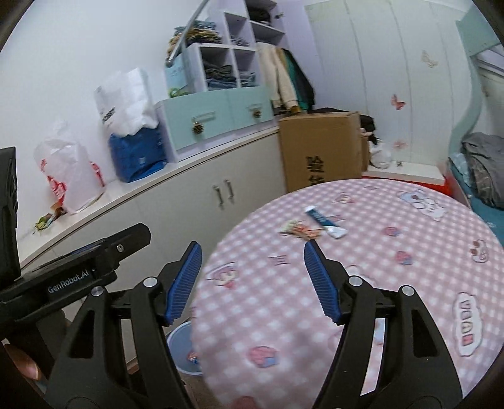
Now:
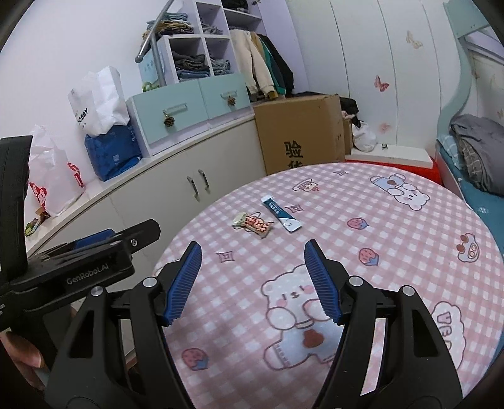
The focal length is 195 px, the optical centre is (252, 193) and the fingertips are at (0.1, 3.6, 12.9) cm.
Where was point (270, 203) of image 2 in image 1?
[314, 213]
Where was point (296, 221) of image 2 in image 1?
[340, 228]
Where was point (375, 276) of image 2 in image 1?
[410, 273]
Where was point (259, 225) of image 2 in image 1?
[308, 231]
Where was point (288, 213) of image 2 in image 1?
[331, 222]
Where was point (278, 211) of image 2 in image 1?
[323, 220]
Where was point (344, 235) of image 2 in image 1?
[381, 240]
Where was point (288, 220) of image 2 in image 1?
[332, 228]
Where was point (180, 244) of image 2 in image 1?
[228, 249]
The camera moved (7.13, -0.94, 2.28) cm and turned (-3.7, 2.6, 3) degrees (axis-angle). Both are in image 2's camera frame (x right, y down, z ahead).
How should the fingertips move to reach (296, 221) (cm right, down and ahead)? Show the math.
Same point in image 1: (340, 228)
Lens distortion: too large to triangulate
Depth ≈ 29.2 cm
Right of the camera = (x - centre x) · depth / focal length = (296 - 252) · 29.2 / 195 = 6.6 cm
Down from the camera = (y - centre y) · depth / focal length = (221 - 193) · 29.2 / 195 = 4.2 cm
From the fingertips = (right, down, depth) - fingertips = (6.6, 4.2, 29.2) - (0.1, 3.6, 12.9) = (6.5, 0.6, 16.3) cm
Would closing now pinch that exact spot? no
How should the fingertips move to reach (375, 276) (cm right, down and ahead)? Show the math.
Same point in image 1: (410, 273)
Lens distortion: too large to triangulate
Depth ≈ 17.6 cm
Right of the camera ≈ 14.0 cm
Down from the camera ≈ 9.5 cm
From the fingertips = (right, down, depth) - fingertips = (14.0, 9.5, 17.6) - (0.1, 3.6, 12.9) = (13.9, 5.9, 4.7) cm
Would closing now pinch that exact spot? no
